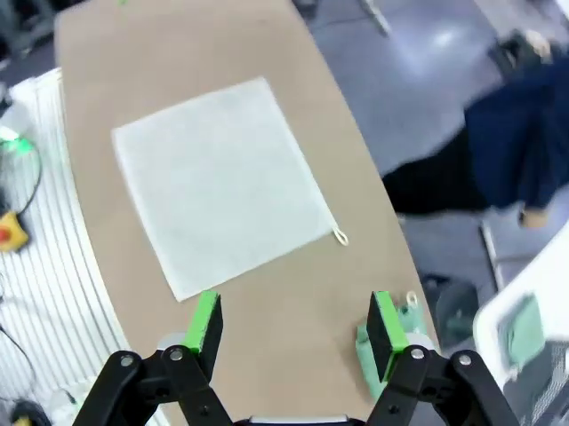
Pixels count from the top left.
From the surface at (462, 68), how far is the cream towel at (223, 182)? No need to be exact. 2367 mm
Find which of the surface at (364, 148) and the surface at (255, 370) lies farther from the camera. the surface at (364, 148)
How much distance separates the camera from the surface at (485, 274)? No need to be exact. 1801 mm
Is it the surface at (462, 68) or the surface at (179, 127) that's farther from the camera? the surface at (462, 68)
